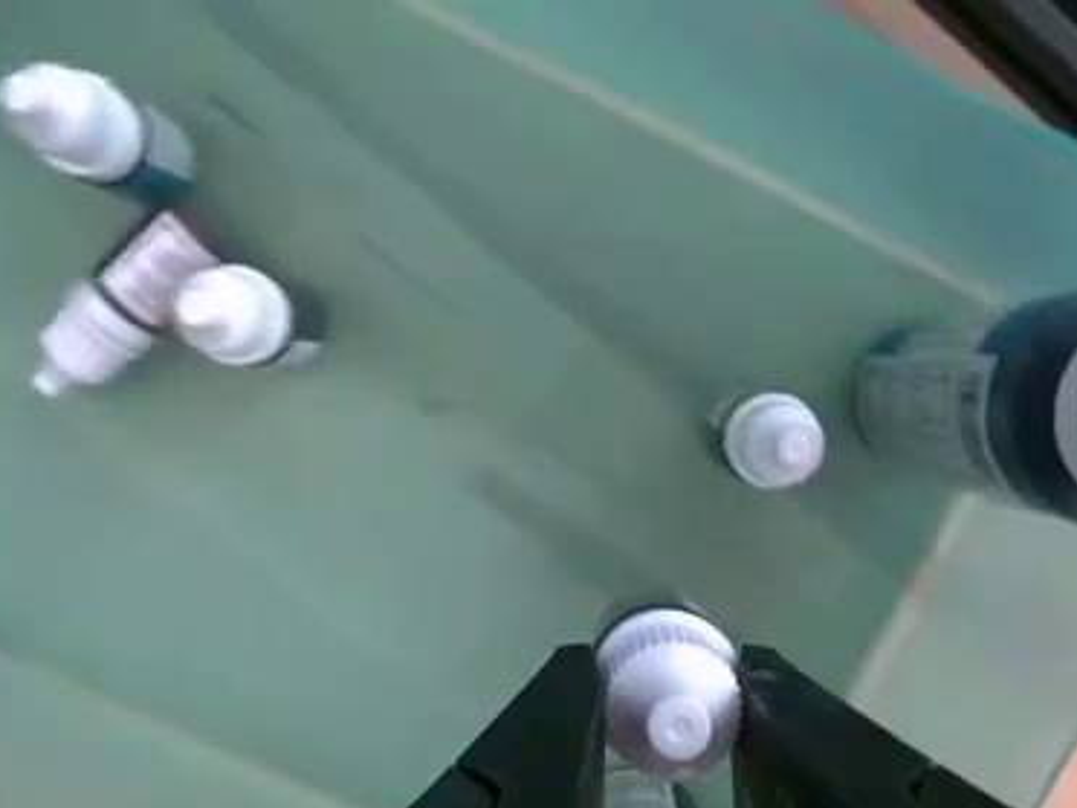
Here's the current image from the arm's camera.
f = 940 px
In which direction, left or right, would the small white-capped bottle at (94, 134) need to slide to be horizontally centred in this wrist-camera image?
=> right
right or left: to end up in the horizontal centre of the frame, which way does the tiny white-capped bottle at (114, 317) move?
=> right
To get to the tiny white-capped bottle at (114, 317), what vertical direction in the photo does the small white-capped bottle at (94, 134) need to move in?
=> down
